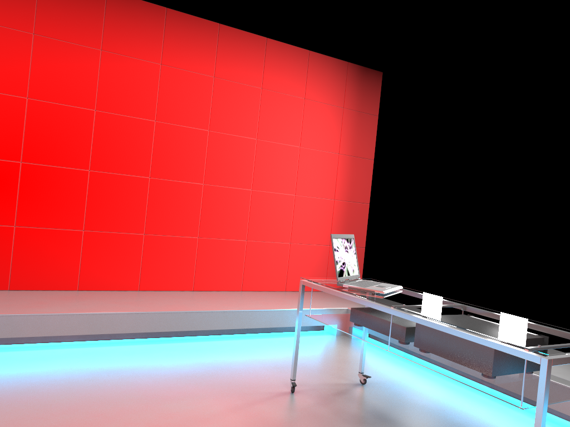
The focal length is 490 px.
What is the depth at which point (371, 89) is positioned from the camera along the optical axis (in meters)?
5.51

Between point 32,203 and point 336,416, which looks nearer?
point 336,416

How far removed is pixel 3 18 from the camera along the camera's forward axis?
3.71 metres

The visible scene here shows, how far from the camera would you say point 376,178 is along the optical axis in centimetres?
553

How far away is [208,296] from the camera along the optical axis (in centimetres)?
440

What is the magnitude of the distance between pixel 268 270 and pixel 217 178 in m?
1.07

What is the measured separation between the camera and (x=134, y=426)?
2.32m

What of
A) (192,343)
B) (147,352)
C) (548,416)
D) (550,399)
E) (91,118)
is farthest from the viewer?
(91,118)

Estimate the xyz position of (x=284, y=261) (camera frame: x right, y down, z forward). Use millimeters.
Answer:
(-3, 494, 5066)

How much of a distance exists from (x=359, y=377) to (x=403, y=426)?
2.04 feet

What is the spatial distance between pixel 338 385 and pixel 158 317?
139 cm

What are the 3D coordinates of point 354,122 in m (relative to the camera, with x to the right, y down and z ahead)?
(0.77, -1.00, 5.42)

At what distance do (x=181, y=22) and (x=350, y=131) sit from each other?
208 cm

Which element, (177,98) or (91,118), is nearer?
(91,118)

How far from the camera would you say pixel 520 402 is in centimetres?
176

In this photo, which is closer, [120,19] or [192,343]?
[192,343]

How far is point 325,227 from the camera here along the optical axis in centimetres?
530

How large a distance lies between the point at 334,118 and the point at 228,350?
276cm

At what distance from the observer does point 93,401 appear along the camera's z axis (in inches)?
100

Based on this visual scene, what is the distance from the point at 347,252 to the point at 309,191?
2.33m

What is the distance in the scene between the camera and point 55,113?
155 inches

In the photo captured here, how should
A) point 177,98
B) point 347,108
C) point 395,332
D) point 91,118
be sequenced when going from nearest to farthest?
point 395,332 < point 91,118 < point 177,98 < point 347,108

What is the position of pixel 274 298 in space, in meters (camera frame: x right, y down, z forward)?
(-0.10, 0.80, 4.64)
